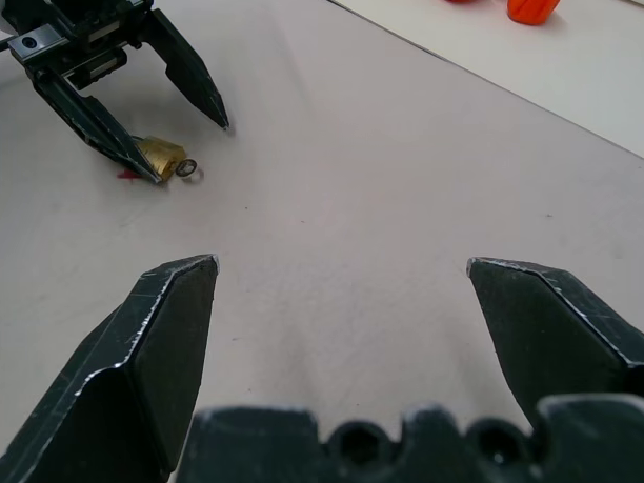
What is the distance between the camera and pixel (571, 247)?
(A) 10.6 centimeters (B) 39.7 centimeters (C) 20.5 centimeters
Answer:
(C) 20.5 centimeters
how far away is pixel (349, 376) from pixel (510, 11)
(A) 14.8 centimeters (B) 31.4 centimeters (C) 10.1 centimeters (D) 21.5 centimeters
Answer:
(B) 31.4 centimeters
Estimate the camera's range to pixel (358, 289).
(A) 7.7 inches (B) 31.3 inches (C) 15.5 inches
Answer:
(A) 7.7 inches
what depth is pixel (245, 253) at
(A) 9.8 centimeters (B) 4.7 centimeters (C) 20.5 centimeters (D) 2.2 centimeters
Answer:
(C) 20.5 centimeters
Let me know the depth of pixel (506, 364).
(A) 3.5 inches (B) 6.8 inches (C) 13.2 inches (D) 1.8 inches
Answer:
(A) 3.5 inches
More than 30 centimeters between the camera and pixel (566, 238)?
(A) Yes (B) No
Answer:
(B) No
